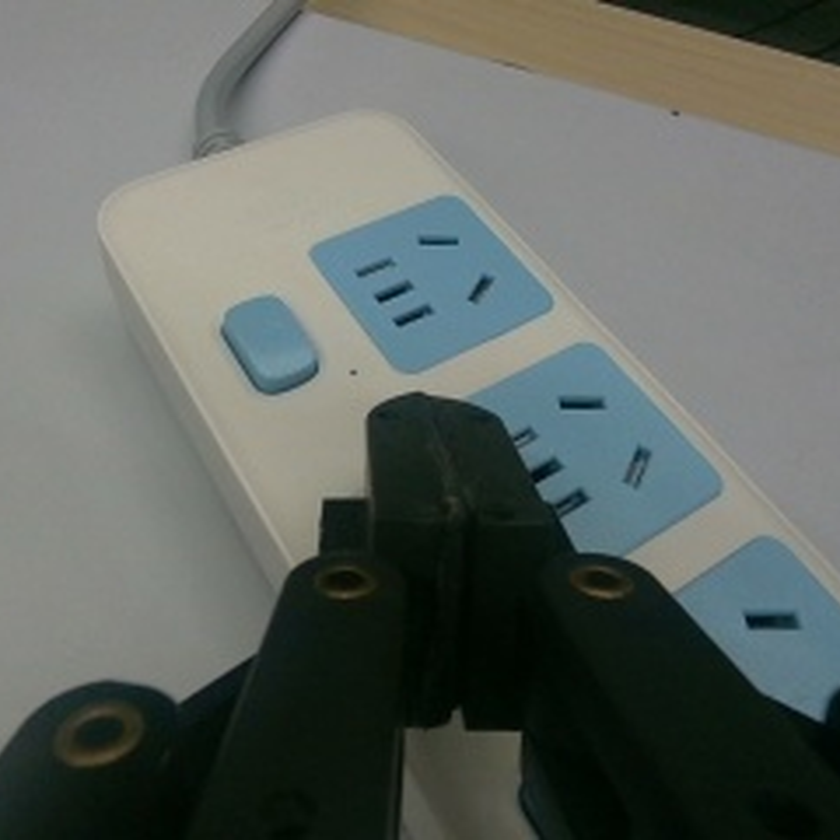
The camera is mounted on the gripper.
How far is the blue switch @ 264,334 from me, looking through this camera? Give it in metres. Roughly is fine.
0.13 metres
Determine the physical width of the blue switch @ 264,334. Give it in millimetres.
12 millimetres
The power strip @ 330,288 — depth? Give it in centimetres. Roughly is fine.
14 centimetres
